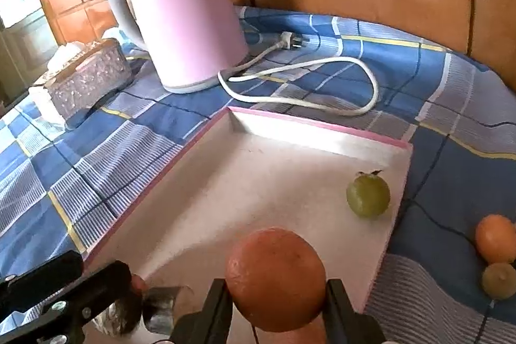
What's the minimum gripper opening that fits around the brownish-green fruit at (369, 196)?
Roughly 3.2 centimeters.
How far off is the orange at (276, 279) from whoever took this picture?
Roughly 10.6 centimeters.
I'd like the distance from the camera to the pink kettle at (188, 22).
Roughly 37.1 centimeters.
Ranking the blue checked cloth at (492, 148) and the brownish-green fruit at (369, 196) by distance from the camera, which comes out farther?
The blue checked cloth.
